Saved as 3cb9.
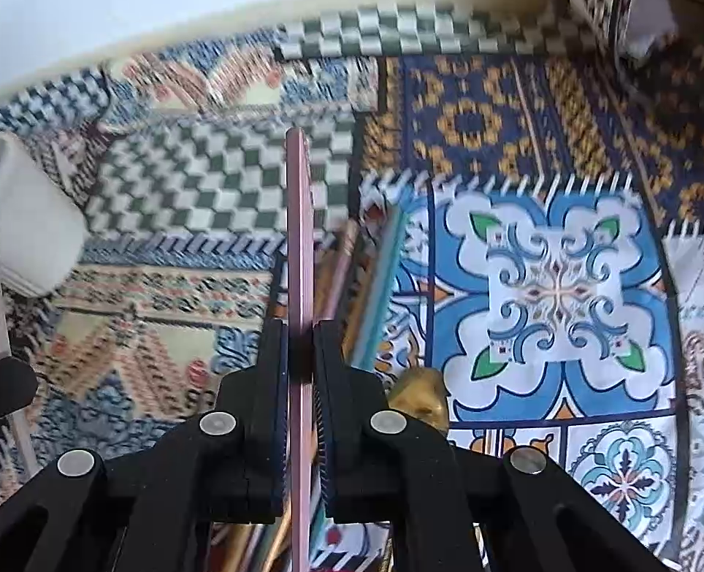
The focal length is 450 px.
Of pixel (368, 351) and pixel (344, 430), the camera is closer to pixel (344, 430).
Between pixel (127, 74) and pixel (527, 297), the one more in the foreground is pixel (527, 297).
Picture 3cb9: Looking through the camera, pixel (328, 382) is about nine centimetres away.
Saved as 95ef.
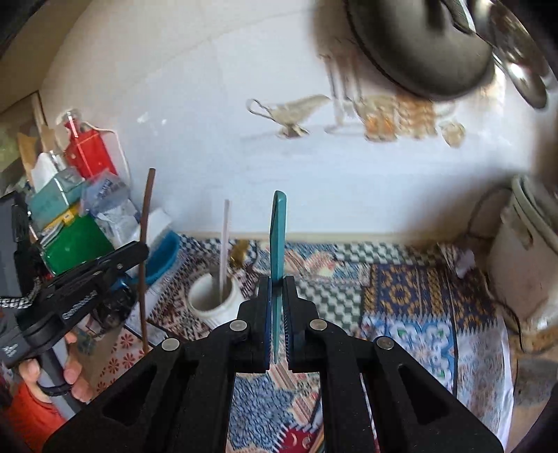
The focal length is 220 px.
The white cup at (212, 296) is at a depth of thirty-five centimetres.
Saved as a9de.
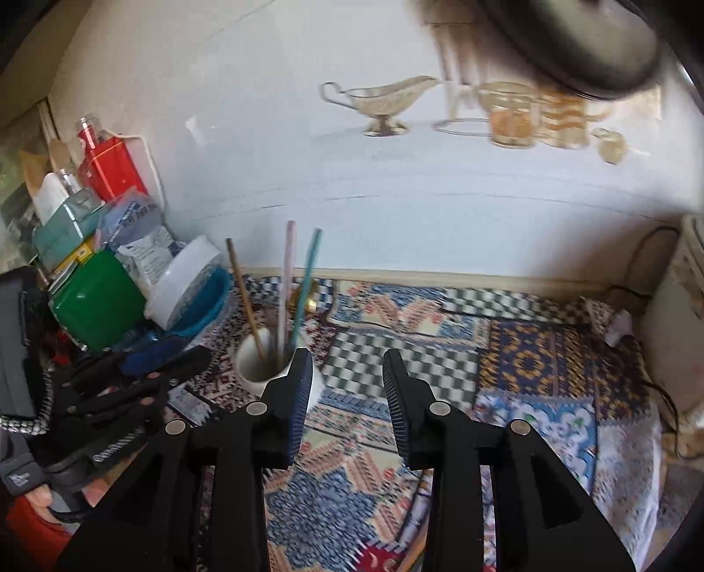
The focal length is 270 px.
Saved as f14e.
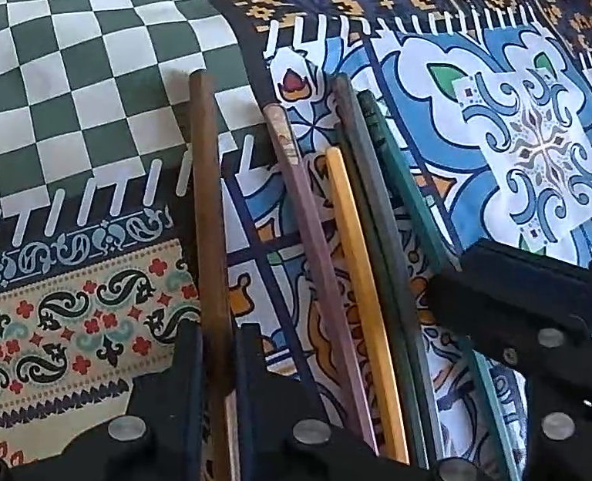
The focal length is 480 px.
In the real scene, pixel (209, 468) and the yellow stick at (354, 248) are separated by eight centimetres, point to point.
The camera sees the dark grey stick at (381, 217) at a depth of fifteen centimetres.
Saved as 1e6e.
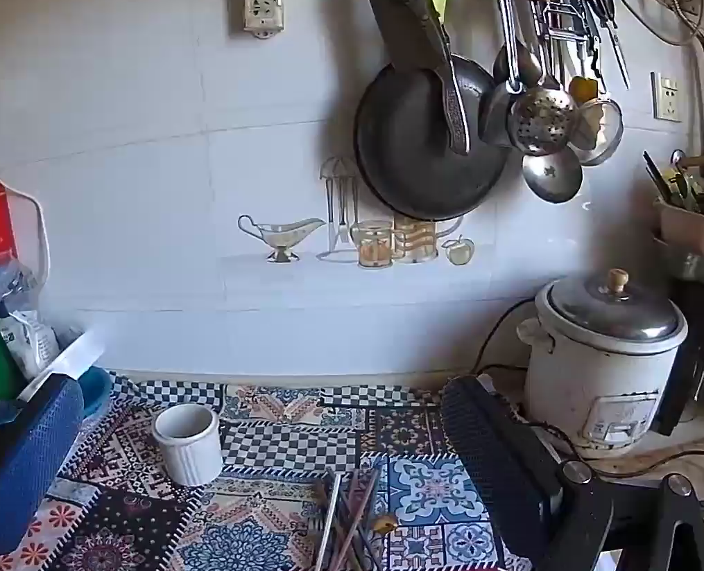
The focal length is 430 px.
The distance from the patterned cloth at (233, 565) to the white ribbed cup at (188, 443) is seventeen centimetres.
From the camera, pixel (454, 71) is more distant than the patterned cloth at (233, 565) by seven centimetres.
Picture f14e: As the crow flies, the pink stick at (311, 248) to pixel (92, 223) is six centimetres.
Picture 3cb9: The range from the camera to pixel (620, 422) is eighteen centimetres.
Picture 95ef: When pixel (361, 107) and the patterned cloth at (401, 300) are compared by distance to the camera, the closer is pixel (361, 107).
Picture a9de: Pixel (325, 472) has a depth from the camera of twenty-six centimetres.
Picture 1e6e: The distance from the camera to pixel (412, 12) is forty-six centimetres.
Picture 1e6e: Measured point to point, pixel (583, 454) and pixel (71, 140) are ninety-four centimetres apart.
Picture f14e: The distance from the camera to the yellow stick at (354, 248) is fourteen centimetres.
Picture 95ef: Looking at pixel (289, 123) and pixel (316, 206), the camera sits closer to pixel (289, 123).
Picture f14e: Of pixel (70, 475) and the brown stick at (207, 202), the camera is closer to pixel (70, 475).
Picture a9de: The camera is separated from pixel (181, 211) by forty-seven centimetres.
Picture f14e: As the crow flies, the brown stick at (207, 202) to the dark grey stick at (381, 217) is five centimetres.
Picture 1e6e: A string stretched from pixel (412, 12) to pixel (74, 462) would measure eighty-one centimetres.
